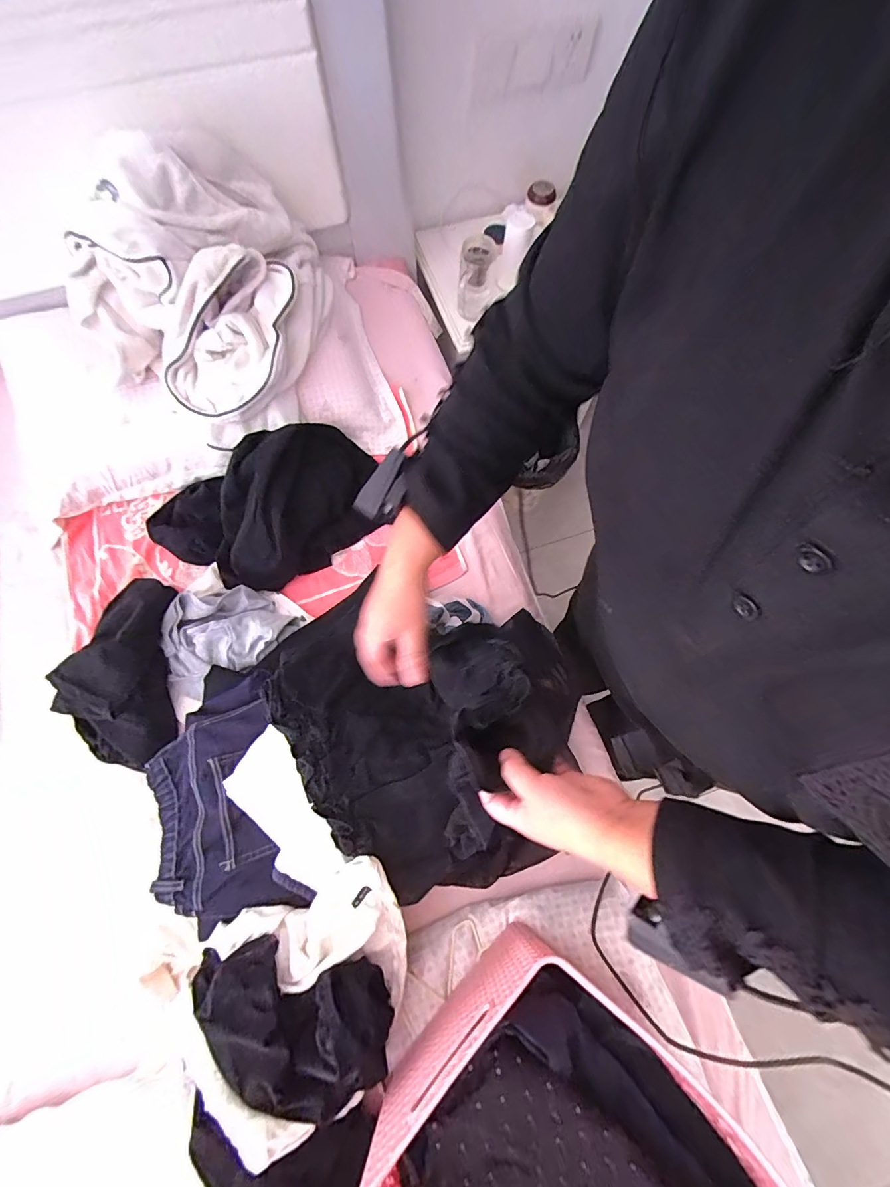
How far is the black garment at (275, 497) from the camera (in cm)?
82.3
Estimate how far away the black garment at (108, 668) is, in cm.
74.6
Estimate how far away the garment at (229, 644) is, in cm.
77.9
